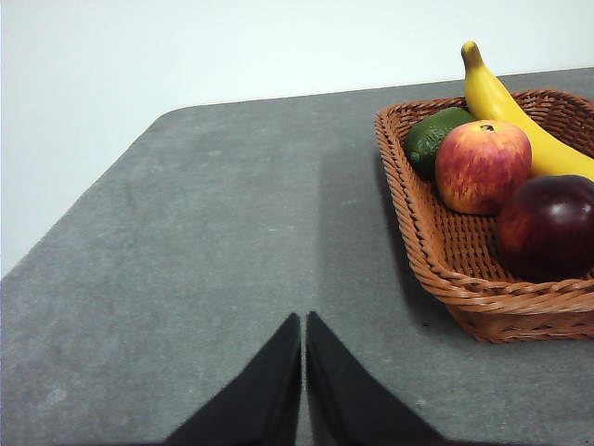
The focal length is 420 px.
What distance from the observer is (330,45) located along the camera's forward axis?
0.668 m

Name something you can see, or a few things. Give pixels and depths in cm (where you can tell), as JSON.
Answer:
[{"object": "woven basket", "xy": [436, 250]}, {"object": "yellow banana", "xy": [521, 117], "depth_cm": 36.7}, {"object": "red-orange apple", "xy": [483, 166], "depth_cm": 30.7}, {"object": "green fruit", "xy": [434, 137], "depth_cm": 37.0}]

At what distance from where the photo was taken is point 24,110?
736mm

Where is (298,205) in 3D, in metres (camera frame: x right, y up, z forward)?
(-0.005, 0.017, 0.409)

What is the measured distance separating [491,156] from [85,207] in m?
0.397

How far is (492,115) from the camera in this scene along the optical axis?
14.85 inches

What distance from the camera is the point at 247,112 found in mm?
685

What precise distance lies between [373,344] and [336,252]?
0.097m

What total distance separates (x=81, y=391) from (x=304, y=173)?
296 millimetres

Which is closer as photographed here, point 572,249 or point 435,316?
point 572,249

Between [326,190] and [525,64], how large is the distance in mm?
472

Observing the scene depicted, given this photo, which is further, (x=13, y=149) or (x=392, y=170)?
(x=13, y=149)

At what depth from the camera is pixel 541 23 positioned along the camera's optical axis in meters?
0.644

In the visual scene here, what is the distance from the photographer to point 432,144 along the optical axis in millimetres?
368

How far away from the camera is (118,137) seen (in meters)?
0.759

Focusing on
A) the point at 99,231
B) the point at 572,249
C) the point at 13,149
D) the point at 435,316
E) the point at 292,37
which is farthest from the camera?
the point at 13,149

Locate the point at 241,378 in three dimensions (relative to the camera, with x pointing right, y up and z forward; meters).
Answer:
(-0.013, -0.032, 0.086)

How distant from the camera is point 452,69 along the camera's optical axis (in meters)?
0.685
